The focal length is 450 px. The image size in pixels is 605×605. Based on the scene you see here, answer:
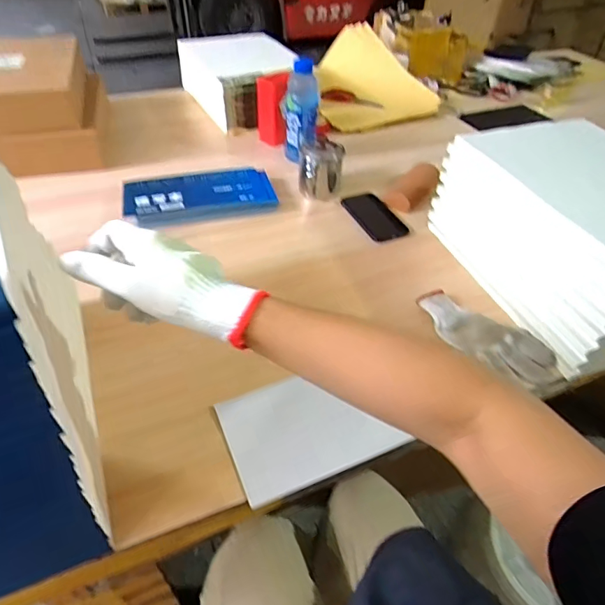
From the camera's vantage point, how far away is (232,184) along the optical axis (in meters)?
0.882

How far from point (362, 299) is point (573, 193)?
0.618 metres

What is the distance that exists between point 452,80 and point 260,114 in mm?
682

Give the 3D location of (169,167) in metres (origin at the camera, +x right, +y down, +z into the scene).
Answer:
(-0.317, -0.322, 1.071)

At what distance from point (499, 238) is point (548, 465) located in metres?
0.489

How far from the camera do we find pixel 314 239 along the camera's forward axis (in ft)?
2.624

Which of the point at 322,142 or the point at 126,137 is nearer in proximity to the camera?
the point at 322,142

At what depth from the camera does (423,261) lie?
0.796 meters

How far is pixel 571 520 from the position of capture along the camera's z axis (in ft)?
0.821

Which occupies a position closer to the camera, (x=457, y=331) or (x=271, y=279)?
(x=457, y=331)

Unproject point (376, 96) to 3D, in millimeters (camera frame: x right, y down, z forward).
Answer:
(220, -610, 1328)

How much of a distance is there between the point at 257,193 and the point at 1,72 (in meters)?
0.575

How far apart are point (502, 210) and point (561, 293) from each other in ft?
0.507

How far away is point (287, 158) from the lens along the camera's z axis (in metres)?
1.026

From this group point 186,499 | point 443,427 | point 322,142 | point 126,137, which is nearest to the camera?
point 443,427

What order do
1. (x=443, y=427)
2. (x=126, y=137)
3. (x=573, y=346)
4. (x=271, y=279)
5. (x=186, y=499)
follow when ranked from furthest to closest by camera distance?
(x=126, y=137), (x=271, y=279), (x=573, y=346), (x=186, y=499), (x=443, y=427)

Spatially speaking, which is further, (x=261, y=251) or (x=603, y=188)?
(x=603, y=188)

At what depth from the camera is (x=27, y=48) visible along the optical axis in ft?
3.210

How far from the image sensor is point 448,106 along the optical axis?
1333 mm

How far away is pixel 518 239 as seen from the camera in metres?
0.658

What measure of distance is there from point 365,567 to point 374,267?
1.476 ft

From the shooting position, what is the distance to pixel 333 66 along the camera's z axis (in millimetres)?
1402

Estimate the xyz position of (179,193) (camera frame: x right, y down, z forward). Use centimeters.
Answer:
(-23.1, -20.5, 84.3)
